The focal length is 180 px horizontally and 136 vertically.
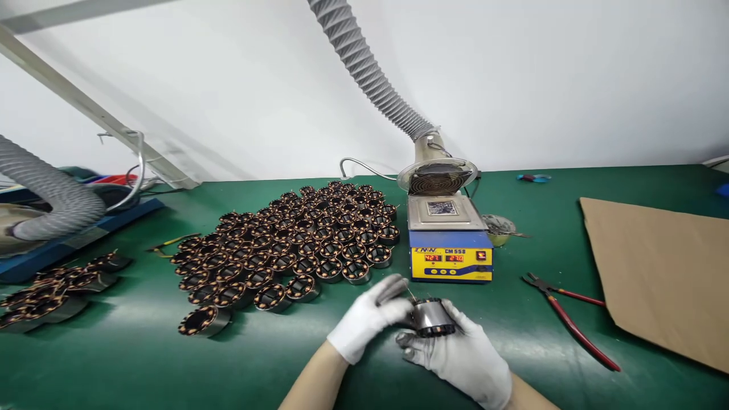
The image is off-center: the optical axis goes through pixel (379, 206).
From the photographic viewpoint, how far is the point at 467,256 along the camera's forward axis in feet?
1.043

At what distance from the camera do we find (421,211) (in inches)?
15.10

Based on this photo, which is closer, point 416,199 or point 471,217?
point 471,217

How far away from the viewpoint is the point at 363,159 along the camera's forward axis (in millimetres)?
752

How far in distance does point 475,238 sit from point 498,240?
10.4 cm

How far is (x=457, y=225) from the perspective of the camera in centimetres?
34.9

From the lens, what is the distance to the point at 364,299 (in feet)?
0.878

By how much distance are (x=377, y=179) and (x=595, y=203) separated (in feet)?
2.160

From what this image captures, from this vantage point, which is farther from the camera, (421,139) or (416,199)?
(421,139)

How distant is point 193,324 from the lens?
0.289 metres

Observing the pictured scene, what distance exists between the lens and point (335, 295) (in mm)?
361

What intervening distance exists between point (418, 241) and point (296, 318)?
287mm

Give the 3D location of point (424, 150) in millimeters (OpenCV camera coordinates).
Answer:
(112, -184, 451)

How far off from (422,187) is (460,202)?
0.095 m

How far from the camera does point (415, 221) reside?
0.364 m

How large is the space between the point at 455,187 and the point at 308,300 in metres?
0.440

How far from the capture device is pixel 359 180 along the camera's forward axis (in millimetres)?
758

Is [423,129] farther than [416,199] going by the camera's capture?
Yes

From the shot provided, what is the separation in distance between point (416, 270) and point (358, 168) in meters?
0.613

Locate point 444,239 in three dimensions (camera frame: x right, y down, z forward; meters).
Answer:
(0.119, 0.081, 0.331)

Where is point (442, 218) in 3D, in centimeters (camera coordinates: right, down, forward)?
(12.7, 3.3, 36.1)
